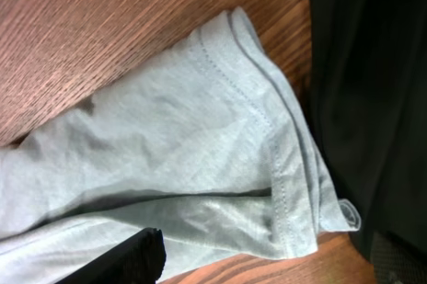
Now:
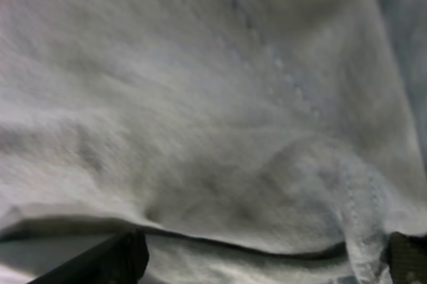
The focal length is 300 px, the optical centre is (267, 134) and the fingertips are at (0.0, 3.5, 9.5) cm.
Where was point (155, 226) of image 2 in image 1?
[175, 191]
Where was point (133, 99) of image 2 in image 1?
[172, 116]
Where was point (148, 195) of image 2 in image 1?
[175, 167]
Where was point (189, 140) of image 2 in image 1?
[195, 137]
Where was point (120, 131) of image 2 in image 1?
[161, 137]
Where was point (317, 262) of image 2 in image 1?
[257, 199]
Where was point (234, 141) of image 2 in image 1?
[215, 136]
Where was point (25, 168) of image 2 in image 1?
[110, 158]
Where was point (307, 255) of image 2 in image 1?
[254, 191]
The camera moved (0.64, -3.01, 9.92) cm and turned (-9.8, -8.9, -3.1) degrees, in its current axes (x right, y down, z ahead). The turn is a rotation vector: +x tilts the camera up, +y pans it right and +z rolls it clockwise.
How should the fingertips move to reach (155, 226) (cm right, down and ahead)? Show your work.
Match in image 1: (175, 191)
Lens distortion: small
Corrected for the turn = (175, 191) rotated by (9.8, 8.9, 3.1) degrees = (224, 134)
Shift in y = 134 − 226 = -92 px
Pixels from centre = 134 − 134 = 0 px
Depth = (focal length × move down − pixels from centre × move ahead) ÷ shift = (300 × (-3.01) − 0 × 9.92) ÷ (-92) = (-903 − 0) ÷ (-92) = -903 ÷ (-92) = 9.8 cm
Right of the camera = (x − centre x) × depth ÷ focal length = (155 − 267) × 9.8 ÷ 300 = -3.7 cm
Down from the camera = (y − centre y) × depth ÷ focal length = (226 − 134) × 9.8 ÷ 300 = 3.0 cm
From the fingertips = (right, down, depth) − fingertips = (-3.7, 3.0, 9.8) − (0.0, 3.5, 9.5) = (-3.7, -0.5, 0.3) cm
Would the fingertips close on that exact spot? maybe
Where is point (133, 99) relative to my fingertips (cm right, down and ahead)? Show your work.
Match in image 1: (172, 116)
Lens distortion: small
Corrected for the turn = (172, 116) rotated by (9.8, 8.9, 3.1) degrees = (222, 61)
Shift in x = 222 − 133 = 89 px
Pixels from centre = 222 − 267 = -45 px
Depth = (focal length × move right − pixels from centre × move ahead) ÷ shift = (300 × 0.64 − (-45) × 9.92) ÷ 89 = (192 − (-446.4)) ÷ 89 = 638.4 ÷ 89 = 7.2 cm
Right of the camera = (x − centre x) × depth ÷ focal length = (133 − 267) × 7.2 ÷ 300 = -3.2 cm
Down from the camera = (y − centre y) × depth ÷ focal length = (99 − 134) × 7.2 ÷ 300 = -0.8 cm
From the fingertips = (right, down, depth) − fingertips = (-3.2, -0.8, 7.2) − (0.0, 3.5, 9.5) = (-3.2, -4.3, -2.3) cm
Would the fingertips close on that exact spot? no
